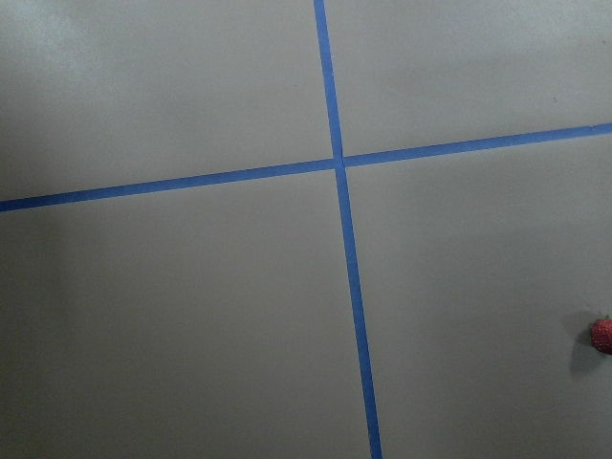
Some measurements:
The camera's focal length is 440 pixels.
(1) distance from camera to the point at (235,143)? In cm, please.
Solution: 42.1 centimeters
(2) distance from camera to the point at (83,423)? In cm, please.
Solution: 41.5 centimeters
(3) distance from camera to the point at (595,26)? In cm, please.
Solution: 41.2 centimeters
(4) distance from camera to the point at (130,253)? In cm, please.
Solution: 42.0 centimeters
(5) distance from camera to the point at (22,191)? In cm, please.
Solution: 42.6 centimeters
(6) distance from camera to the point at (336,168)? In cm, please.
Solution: 41.6 centimeters
